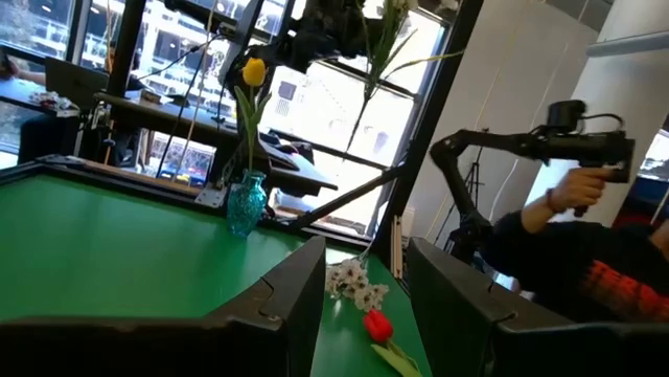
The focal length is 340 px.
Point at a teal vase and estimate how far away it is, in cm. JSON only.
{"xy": [248, 204], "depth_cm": 70.7}
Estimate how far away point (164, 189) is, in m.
0.786
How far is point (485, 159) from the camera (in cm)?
348.0
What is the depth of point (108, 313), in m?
0.375
